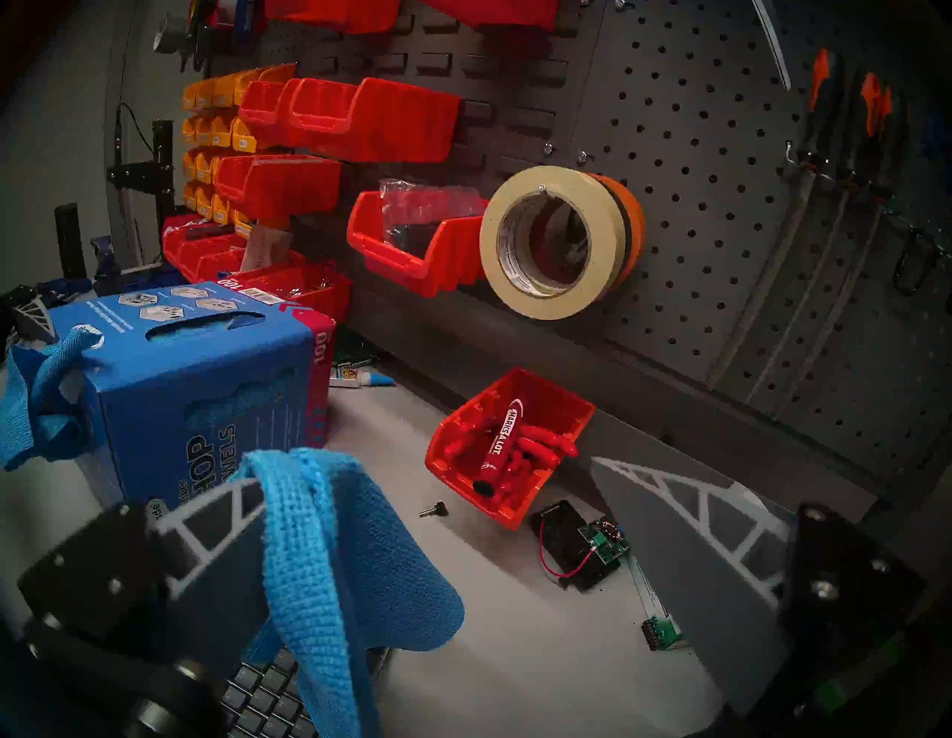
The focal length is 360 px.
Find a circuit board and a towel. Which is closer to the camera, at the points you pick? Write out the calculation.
Circuit board: pixel (603, 534), depth ≈ 37.0 cm
Towel: pixel (322, 519), depth ≈ 7.4 cm
Comparison: 7.4 < 37.0
Answer: towel
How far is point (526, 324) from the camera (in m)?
0.442
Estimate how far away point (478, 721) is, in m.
0.247
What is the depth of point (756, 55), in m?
0.220
